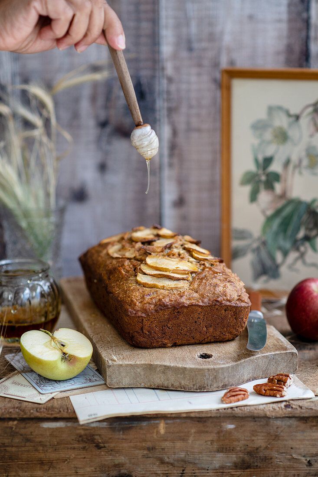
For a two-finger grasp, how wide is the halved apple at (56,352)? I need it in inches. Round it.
3 in

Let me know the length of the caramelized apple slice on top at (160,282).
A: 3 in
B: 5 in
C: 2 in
C

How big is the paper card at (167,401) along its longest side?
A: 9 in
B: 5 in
A

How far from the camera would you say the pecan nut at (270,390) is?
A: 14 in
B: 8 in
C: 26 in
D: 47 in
C

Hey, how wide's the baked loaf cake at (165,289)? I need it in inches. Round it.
5 in

